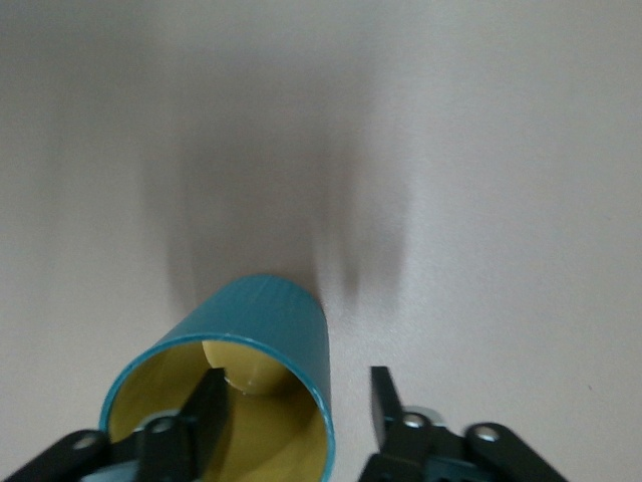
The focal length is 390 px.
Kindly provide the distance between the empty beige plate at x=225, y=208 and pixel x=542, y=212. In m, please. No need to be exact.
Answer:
This image doesn't seem to have an empty beige plate in it.
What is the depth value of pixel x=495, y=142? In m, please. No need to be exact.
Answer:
From the viewpoint of this photo, pixel x=495, y=142 is 0.21 metres away.
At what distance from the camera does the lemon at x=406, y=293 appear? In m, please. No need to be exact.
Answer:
This photo doesn't show any lemon.
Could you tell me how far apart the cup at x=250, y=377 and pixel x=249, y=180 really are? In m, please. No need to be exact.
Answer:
A straight line from the cup at x=250, y=377 to pixel x=249, y=180 would be 0.11 metres long.
